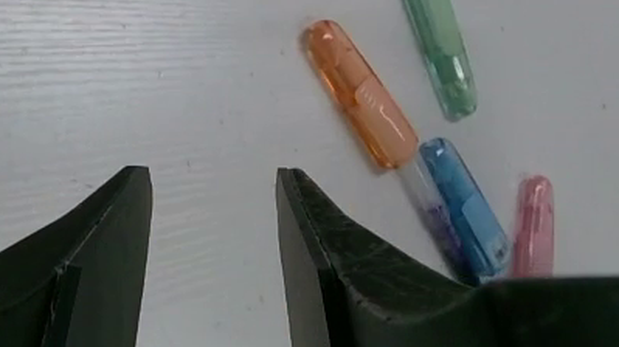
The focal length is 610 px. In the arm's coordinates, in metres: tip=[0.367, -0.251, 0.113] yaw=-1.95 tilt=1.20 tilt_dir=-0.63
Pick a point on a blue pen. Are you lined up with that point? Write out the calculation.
Blue pen: pixel (481, 234)
Spot straight below the gripper: (84, 208)
Gap right in the image ≈ 0.218 m
Gap up in the image ≈ -0.009 m
Image right, in the arm's axes = (cos(yaw), sin(yaw)) = (cos(-1.95), sin(-1.95)) = (-0.370, -0.929)
Image up, in the arm's axes = (-sin(yaw), cos(yaw)) = (0.929, -0.370)
Move = gap right × image right + gap up × image up = 0.218 × (-0.370, -0.929) + (-0.009) × (0.929, -0.370) = (-0.089, -0.199) m
New position = tip + move = (0.367, -0.251) + (-0.089, -0.199) = (0.278, -0.450) m
Length of the move = √((-0.089)² + (-0.199)²) = 0.218 m
Lined up (within 0.02 m)? 0.218 ≥ 0.02, so no
